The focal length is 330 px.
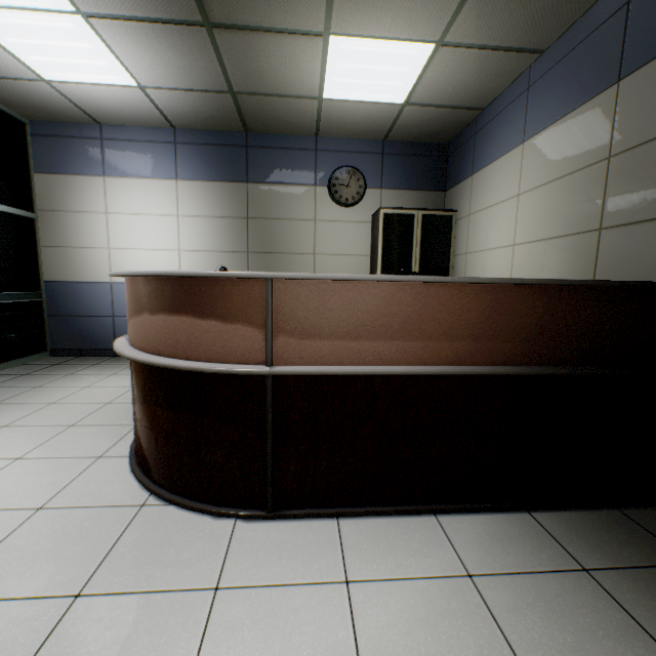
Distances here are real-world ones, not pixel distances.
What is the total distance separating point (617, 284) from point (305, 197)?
4163 millimetres

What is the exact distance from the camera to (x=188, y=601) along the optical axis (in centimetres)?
120

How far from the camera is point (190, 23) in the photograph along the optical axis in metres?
2.75

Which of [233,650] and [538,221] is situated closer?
[233,650]

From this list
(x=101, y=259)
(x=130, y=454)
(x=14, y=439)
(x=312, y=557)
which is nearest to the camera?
(x=312, y=557)

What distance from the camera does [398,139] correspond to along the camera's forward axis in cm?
484

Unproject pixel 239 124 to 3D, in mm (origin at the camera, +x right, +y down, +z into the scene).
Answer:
(-1209, -2774, 4473)

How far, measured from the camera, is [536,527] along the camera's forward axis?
1.61 m

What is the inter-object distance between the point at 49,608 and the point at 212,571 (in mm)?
545

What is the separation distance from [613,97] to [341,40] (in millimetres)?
2182

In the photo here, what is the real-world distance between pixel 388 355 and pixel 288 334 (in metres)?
0.49

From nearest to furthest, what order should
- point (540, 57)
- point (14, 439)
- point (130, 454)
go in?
point (130, 454) < point (14, 439) < point (540, 57)

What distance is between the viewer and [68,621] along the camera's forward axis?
44.0 inches

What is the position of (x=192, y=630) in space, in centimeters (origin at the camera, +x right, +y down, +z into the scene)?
(-45, 101, 110)

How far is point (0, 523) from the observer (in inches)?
61.4

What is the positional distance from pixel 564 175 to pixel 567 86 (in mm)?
735

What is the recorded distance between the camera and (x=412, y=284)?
60.2 inches

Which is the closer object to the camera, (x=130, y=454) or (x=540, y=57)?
(x=130, y=454)

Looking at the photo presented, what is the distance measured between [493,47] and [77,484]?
4.63 m

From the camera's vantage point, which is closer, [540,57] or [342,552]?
[342,552]

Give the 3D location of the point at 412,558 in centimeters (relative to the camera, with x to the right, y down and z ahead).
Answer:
(36, 99, 141)

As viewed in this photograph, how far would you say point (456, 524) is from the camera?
5.30ft

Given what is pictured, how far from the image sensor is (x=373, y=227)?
4855 mm
